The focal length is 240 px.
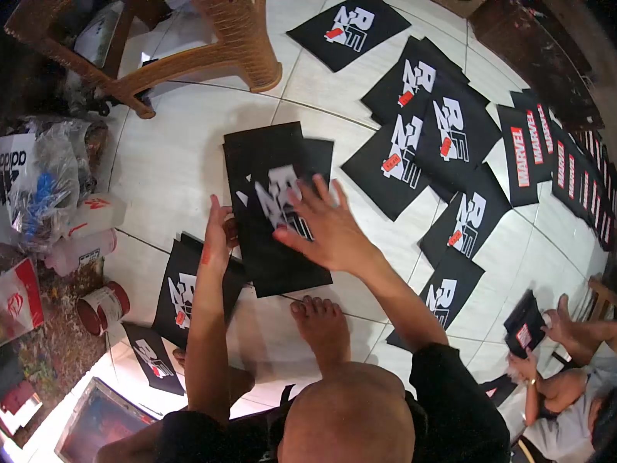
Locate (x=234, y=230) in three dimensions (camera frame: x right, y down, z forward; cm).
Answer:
(-14.6, -0.3, 45.5)

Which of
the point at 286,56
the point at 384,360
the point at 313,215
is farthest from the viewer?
the point at 384,360

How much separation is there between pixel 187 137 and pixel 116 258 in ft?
1.228

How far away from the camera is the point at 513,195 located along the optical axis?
46.4cm

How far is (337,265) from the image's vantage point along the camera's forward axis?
1.114 feet

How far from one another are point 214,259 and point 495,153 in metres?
0.681

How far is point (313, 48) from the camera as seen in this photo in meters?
0.408

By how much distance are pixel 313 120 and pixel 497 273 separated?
24.73 inches

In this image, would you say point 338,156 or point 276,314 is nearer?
point 338,156

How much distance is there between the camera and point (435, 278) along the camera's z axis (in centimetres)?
50.4

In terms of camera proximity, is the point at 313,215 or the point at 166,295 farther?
the point at 166,295

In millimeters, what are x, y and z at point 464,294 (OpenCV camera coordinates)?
(413, 164, 512)

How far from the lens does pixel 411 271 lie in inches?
19.80

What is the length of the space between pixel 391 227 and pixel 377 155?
0.152 metres

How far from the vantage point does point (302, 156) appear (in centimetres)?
45.2

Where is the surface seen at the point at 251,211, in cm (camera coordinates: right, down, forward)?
(-11.3, -4.1, 46.0)

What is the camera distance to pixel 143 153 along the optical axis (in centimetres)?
44.2

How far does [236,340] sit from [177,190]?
375 millimetres

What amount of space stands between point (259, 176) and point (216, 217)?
12.8 cm

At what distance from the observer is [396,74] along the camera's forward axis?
0.419 m

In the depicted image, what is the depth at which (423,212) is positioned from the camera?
474mm

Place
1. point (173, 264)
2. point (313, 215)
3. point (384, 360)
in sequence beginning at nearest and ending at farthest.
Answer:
point (313, 215)
point (173, 264)
point (384, 360)
